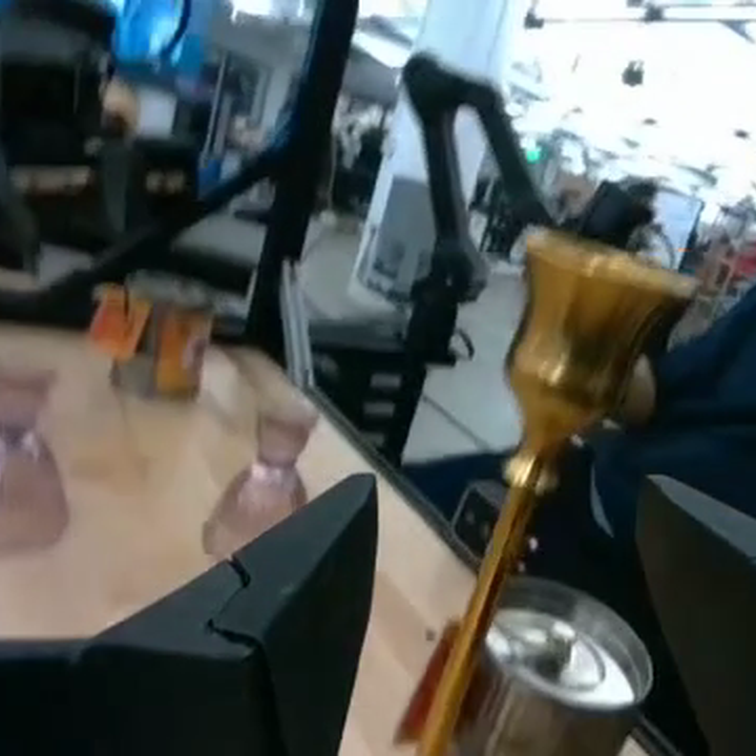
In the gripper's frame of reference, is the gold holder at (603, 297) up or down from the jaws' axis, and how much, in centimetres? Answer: Shift 3.1 centimetres up.
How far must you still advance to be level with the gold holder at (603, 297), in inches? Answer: 0.4 inches in the pointing direction.
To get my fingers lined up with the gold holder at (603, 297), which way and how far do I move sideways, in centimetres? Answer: 1.5 centimetres to the right, approximately.
